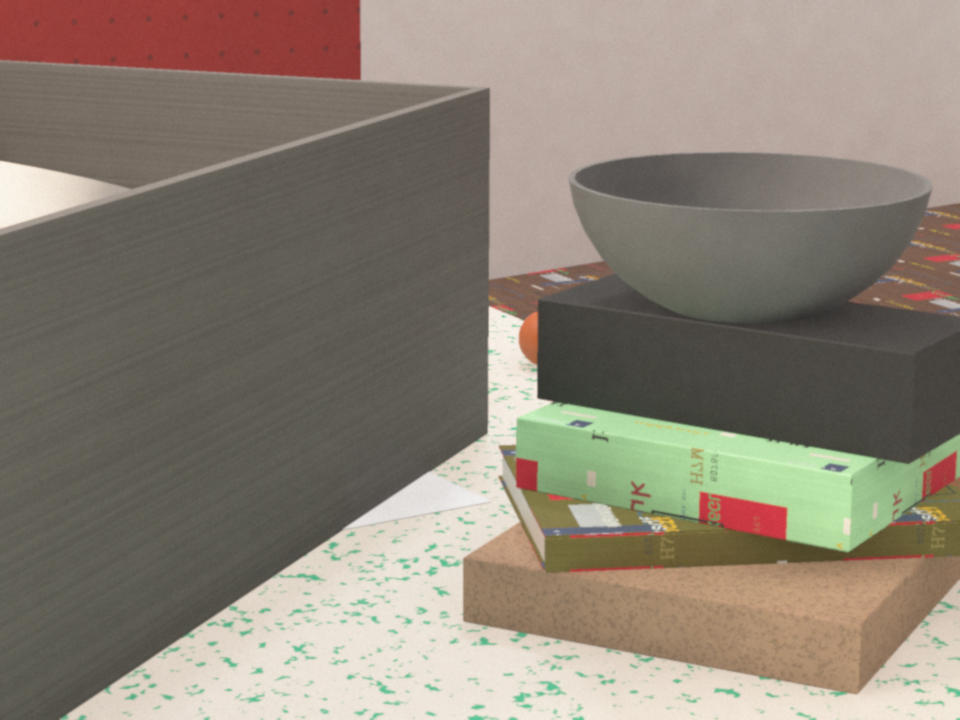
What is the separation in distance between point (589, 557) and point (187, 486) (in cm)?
19.4

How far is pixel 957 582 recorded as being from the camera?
115.5 centimetres

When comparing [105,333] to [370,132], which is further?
[370,132]

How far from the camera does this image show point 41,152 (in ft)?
4.902

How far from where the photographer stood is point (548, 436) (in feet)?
3.664

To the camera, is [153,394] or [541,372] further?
[541,372]

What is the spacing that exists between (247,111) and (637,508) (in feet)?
1.517

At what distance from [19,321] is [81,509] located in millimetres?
101

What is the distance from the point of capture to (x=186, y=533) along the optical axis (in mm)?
1068

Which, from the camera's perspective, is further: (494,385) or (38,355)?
(494,385)

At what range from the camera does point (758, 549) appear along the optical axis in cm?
107.6

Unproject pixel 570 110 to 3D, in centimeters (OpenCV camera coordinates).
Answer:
(20.6, -56.9, 509.7)

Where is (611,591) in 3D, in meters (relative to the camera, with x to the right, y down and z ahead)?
(0.062, 0.109, 1.054)

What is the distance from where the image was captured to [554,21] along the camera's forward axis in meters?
5.016

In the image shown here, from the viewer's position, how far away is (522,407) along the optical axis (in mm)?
1484

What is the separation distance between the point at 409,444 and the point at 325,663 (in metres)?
0.282

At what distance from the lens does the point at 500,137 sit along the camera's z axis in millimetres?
4983
